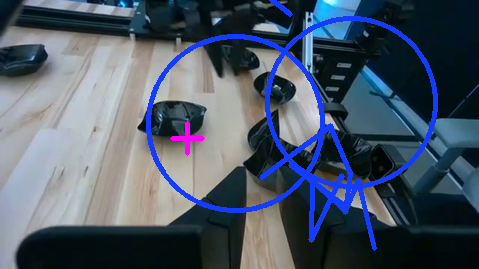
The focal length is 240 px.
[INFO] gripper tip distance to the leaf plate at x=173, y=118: 0.287 metres
